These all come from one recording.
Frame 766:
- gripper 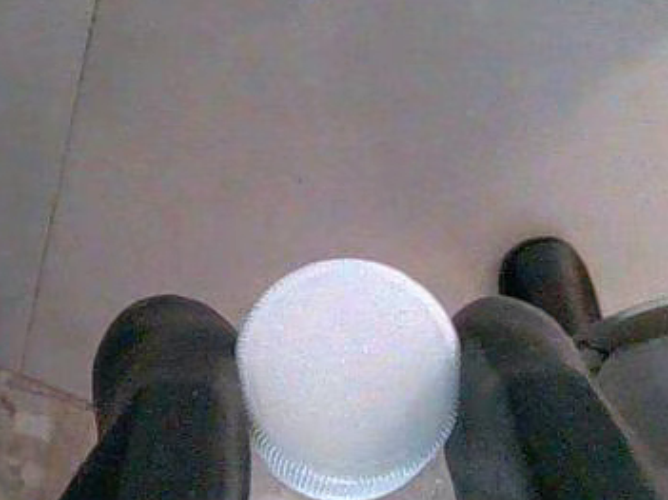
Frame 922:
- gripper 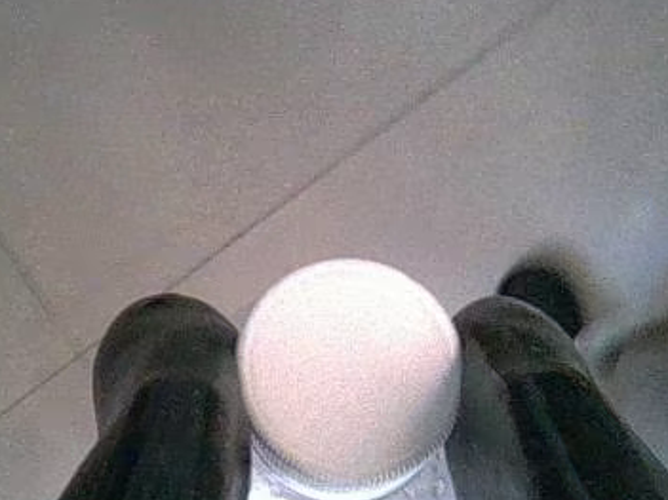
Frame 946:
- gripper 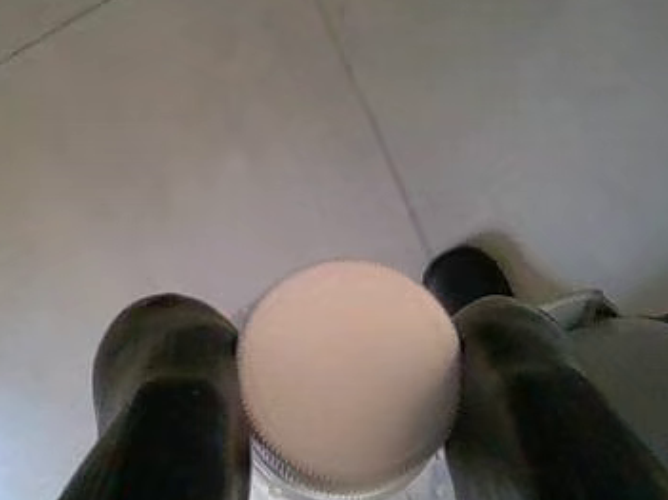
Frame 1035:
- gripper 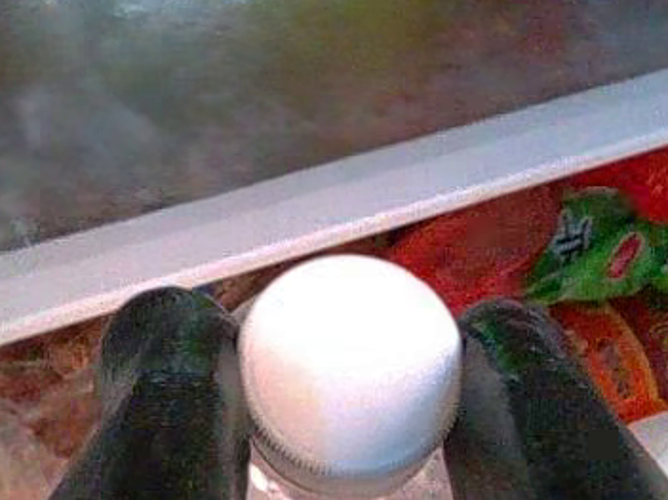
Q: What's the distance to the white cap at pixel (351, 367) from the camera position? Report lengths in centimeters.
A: About 8.6 centimeters.
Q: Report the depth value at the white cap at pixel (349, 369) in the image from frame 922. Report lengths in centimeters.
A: About 8.7 centimeters.
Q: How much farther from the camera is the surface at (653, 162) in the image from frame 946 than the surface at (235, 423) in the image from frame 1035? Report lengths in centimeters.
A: 52.6 centimeters.
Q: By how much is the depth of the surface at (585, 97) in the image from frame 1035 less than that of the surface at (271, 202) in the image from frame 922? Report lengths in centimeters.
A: 29.4 centimeters.
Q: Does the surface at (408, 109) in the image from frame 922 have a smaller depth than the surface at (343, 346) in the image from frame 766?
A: No.
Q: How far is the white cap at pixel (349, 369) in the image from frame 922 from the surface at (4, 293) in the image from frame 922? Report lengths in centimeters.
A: About 65.1 centimeters.
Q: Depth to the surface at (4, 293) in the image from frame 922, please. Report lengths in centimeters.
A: About 66.9 centimeters.
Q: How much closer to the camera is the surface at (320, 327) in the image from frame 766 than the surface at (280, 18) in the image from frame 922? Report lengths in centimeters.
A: 53.3 centimeters.
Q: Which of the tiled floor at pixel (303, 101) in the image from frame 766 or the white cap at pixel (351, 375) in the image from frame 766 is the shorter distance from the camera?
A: The white cap.
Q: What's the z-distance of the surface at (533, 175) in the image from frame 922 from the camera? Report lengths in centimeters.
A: About 60.3 centimeters.
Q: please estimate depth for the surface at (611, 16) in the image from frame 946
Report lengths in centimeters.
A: About 60.6 centimeters.
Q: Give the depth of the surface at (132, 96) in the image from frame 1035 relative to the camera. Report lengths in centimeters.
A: About 34.3 centimeters.
